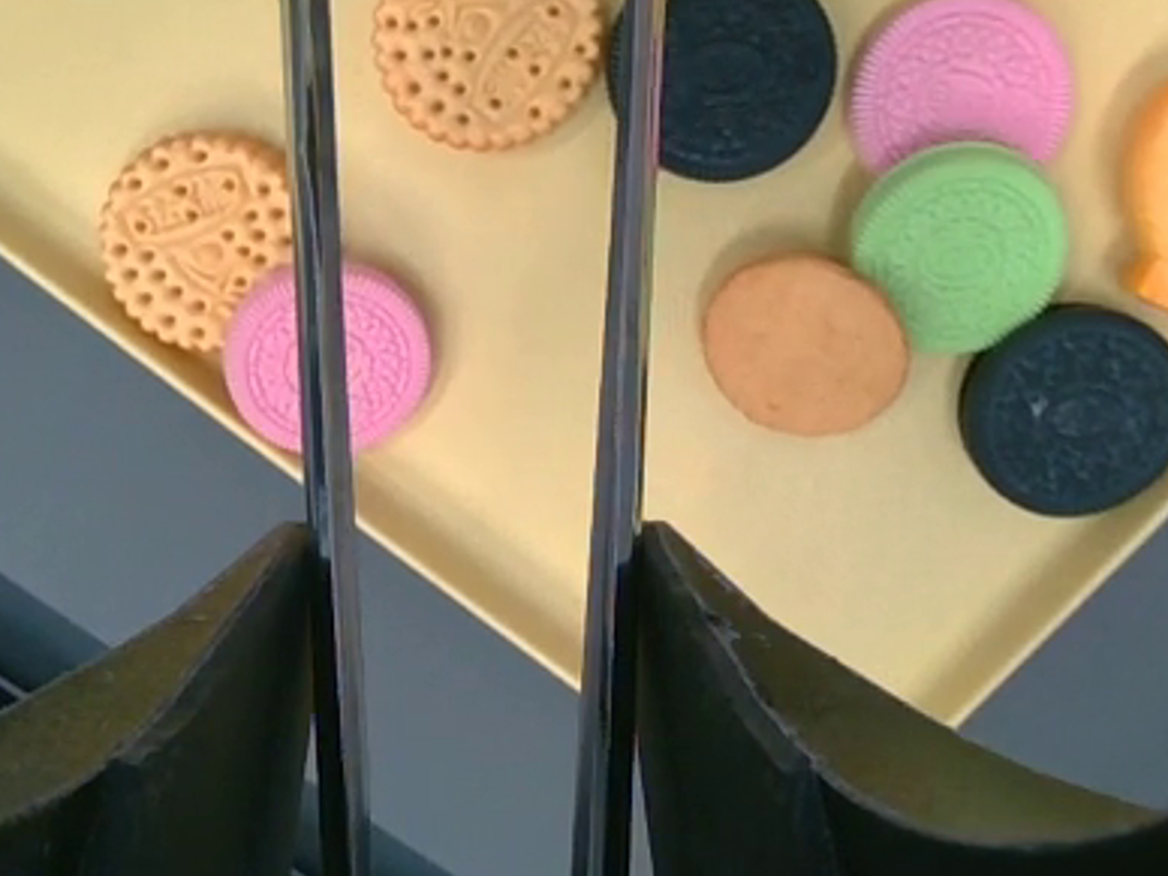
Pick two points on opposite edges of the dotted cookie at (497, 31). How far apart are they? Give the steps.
True size ≈ 4.7 cm
Edge pixels: (374, 31), (603, 31)
Apparent size = 603 - 374 = 229 px
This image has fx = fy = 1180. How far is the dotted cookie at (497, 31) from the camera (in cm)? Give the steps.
Distance from the camera = focal length × true size / apparent size = 1180 × 4.7 / 229 = 24.2 cm
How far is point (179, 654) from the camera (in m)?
0.098
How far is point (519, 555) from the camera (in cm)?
27.8
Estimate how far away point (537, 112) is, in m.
0.245
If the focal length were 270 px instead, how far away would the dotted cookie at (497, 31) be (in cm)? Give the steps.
Distance from the camera = focal length × true size / apparent size = 270 × 4.7 / 229 = 5.5 cm
